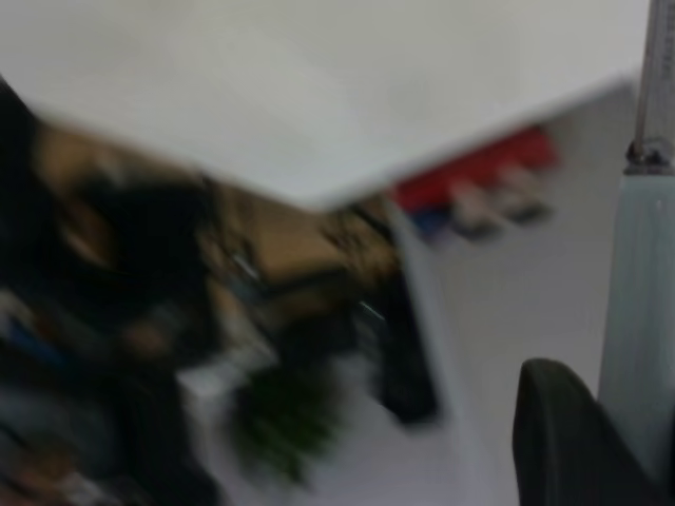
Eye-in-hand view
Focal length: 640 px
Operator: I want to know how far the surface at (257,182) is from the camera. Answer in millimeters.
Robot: 578 millimetres
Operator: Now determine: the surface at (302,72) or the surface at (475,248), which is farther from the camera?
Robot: the surface at (475,248)
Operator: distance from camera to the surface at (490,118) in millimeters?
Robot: 588 millimetres
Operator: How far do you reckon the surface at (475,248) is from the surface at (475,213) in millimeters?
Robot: 77 millimetres
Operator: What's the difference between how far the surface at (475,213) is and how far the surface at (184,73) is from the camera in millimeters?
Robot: 988 millimetres
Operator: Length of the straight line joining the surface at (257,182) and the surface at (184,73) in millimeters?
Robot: 175 millimetres
